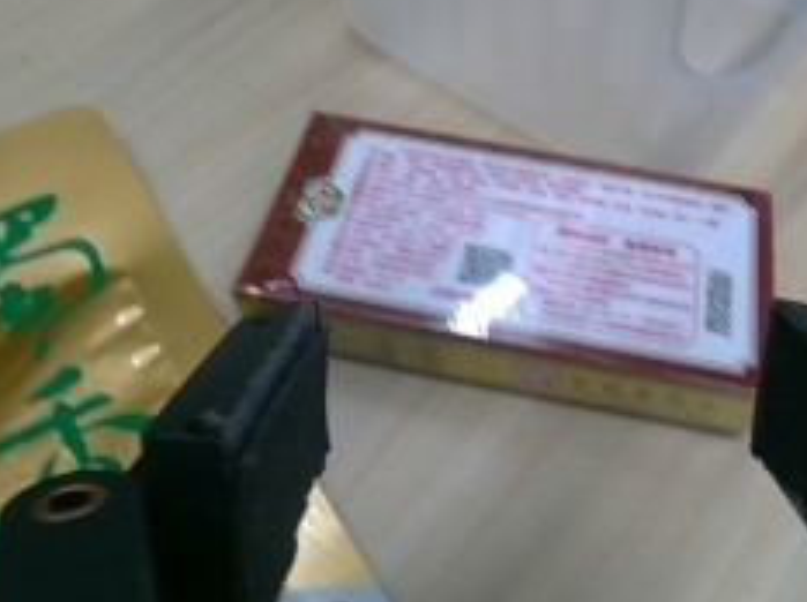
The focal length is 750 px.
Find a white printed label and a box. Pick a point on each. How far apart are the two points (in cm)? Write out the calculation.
White printed label: at (510, 243), depth ≈ 17.7 cm
Box: at (614, 12), depth ≈ 16.3 cm
Difference in the image plane ≈ 5.4 cm
Depth difference = 17.7 - 16.3 = 1.4 cm
Straight-line distance = sqrt(difference in the image plane^2 + depth difference^2) = sqrt(5.4^2 + 1.4^2) = 5.6 cm
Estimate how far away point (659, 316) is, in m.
0.169
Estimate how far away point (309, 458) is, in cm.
9.6
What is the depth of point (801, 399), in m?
0.091
